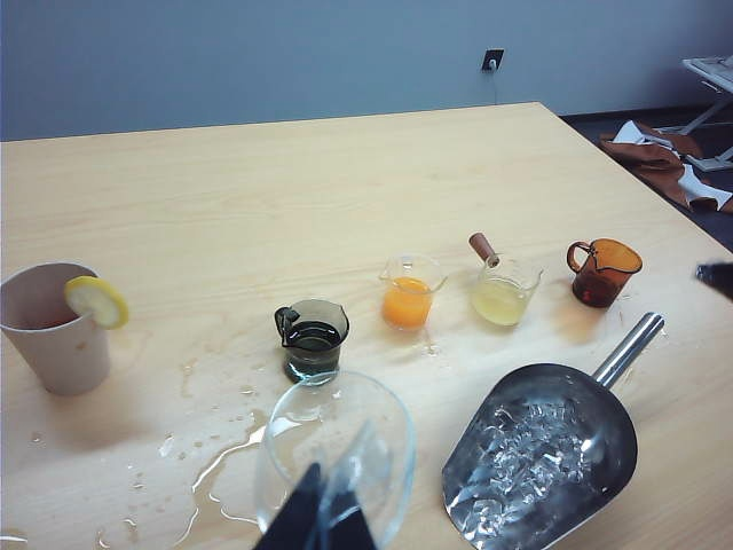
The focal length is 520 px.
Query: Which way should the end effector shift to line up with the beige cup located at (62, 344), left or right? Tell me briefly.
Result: Going by the photo, left.
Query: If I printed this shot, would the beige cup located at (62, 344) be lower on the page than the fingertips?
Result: No.
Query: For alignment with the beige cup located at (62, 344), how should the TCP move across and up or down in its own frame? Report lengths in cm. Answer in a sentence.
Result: It's 22.6 cm to the left and 15.3 cm down in the gripper's frame.
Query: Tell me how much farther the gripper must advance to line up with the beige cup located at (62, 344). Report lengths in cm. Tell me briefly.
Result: The beige cup located at (62, 344) is 24.8 cm ahead.
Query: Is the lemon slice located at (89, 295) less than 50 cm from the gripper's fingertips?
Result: Yes
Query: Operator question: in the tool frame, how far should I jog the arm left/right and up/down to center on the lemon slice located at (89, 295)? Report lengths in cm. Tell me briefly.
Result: Shift 20.2 cm to the left and 11.7 cm down.
